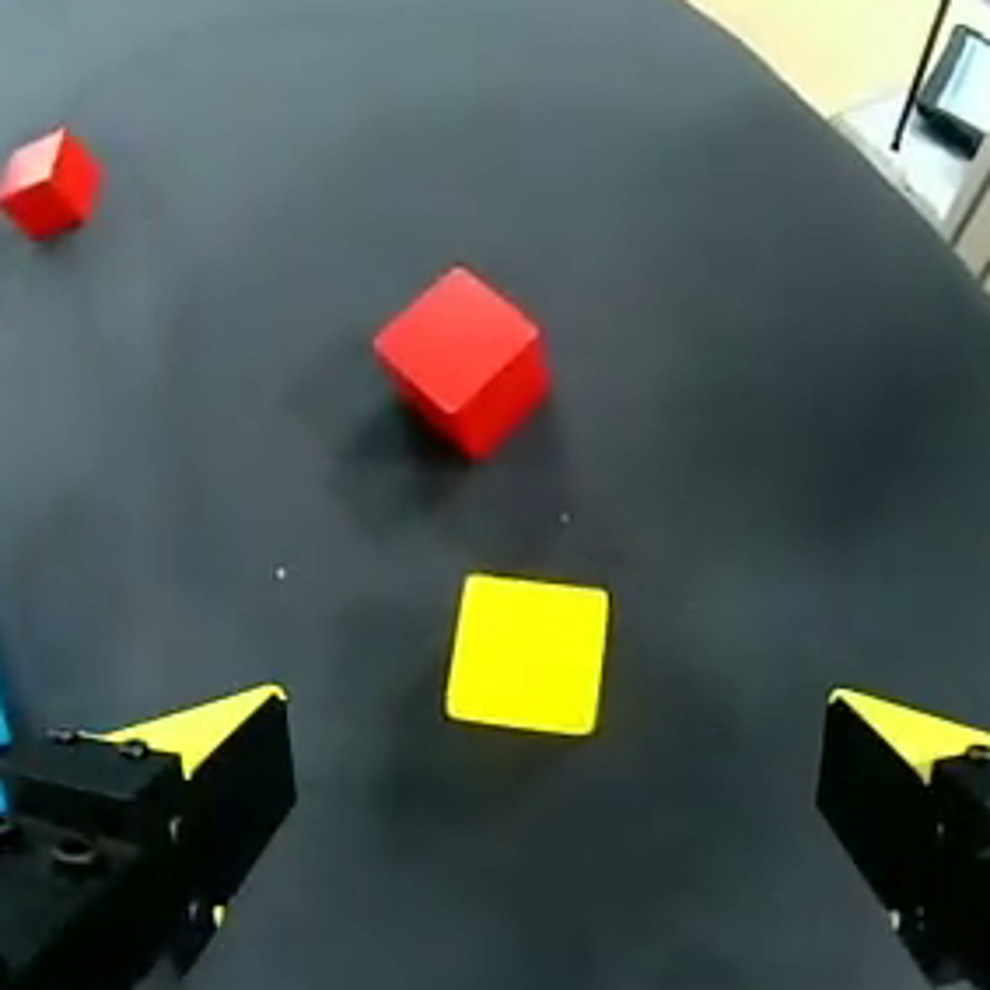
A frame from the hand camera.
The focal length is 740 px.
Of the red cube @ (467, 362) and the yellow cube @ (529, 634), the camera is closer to the yellow cube.
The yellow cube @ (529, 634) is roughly 2.9 centimetres across.
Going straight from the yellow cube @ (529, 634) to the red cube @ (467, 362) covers 6.5 centimetres.
